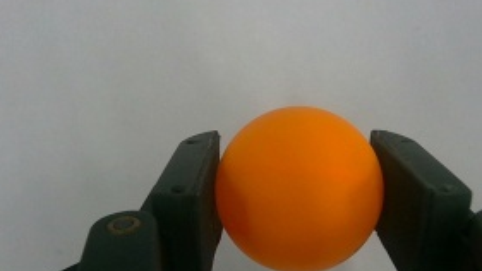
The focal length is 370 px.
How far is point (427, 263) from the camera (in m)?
0.081
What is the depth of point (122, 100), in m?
0.154
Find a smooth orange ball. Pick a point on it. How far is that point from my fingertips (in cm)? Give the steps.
Where the fingertips would meet: at (297, 198), depth ≈ 11.2 cm
Smooth orange ball: at (297, 175), depth ≈ 8.8 cm
Forward = object depth - fingertip depth = 8.8 - 11.2 = -2.4 cm
Right of the fingertips ≈ -0.2 cm
Down from the fingertips ≈ -0.7 cm
Distance = sqrt(forward^2 + right^2 + down^2) = sqrt((-2.4)^2 + (-0.2)^2 + (-0.7)^2) = 2.5 cm
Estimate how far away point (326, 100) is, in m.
0.151
